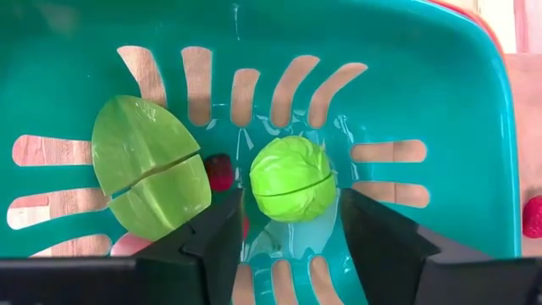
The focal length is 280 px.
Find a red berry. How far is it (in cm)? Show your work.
Location: (219, 172)
Edge pixels: (215, 154), (225, 190)
Span in the image = √((225 - 215)² + (190 - 154)²) = 37 px
True span ≈ 2.3 cm
Depth = focal length × true span / span in the image = 280 × 2.3 / 37 = 17.4 cm
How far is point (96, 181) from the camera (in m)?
0.16
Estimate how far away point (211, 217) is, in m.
0.08
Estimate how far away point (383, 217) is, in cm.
7.9
